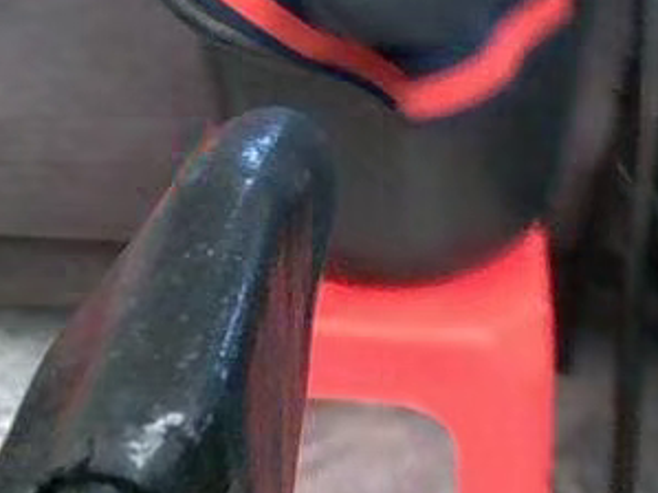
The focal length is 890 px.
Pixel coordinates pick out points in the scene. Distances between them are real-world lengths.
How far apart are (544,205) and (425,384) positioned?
0.136 m

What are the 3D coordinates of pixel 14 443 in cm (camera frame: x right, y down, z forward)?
(-2.1, 1.3, 6.4)

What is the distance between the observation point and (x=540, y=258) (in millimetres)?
588

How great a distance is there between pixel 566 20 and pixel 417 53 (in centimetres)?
11.7

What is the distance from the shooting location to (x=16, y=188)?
904 millimetres

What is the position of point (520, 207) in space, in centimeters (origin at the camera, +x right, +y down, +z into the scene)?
(11.7, -2.4, 53.8)

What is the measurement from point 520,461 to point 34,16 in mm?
629

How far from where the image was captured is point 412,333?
1.817 ft

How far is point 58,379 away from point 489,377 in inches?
20.23

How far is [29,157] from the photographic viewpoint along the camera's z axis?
0.876m

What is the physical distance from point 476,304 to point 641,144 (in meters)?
0.208

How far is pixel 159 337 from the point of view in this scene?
0.207 feet

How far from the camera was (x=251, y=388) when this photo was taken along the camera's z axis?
2.58 inches

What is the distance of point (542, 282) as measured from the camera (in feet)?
1.887

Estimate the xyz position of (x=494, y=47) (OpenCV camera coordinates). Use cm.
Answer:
(6.7, -8.1, 35.3)

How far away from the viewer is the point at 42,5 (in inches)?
35.18

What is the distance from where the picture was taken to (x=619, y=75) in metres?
0.683
